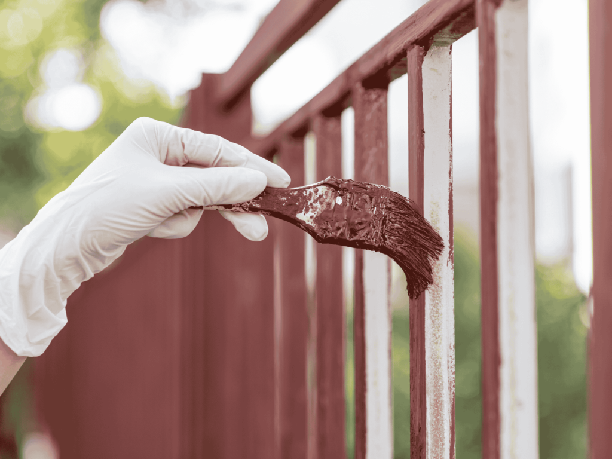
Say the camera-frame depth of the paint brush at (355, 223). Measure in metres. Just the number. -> 0.342
